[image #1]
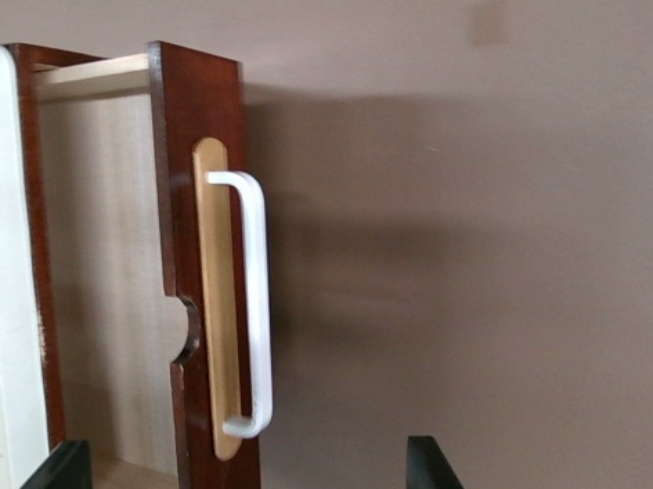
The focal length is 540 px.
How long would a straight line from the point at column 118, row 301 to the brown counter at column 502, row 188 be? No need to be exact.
approx 31 cm
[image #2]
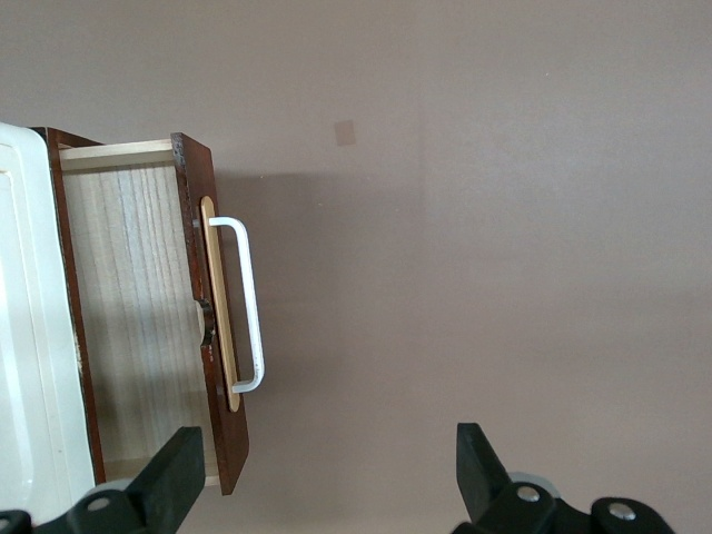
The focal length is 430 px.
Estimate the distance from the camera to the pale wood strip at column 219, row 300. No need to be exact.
41 cm.
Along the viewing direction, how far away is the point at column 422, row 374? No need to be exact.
The depth is 58 cm.
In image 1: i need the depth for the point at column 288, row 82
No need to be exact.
46 cm from the camera.
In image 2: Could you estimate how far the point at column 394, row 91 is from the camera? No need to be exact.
The point at column 394, row 91 sits about 53 cm away.
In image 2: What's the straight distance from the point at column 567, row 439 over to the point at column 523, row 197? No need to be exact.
Close to 34 cm.
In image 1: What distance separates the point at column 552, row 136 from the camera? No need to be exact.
It's about 38 cm away.
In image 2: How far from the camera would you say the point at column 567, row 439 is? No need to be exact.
About 59 cm.
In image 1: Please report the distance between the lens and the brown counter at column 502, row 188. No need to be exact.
The brown counter at column 502, row 188 sits about 40 cm away.
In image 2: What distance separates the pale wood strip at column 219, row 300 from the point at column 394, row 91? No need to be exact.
About 33 cm.
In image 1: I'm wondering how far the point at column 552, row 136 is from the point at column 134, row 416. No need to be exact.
About 39 cm.
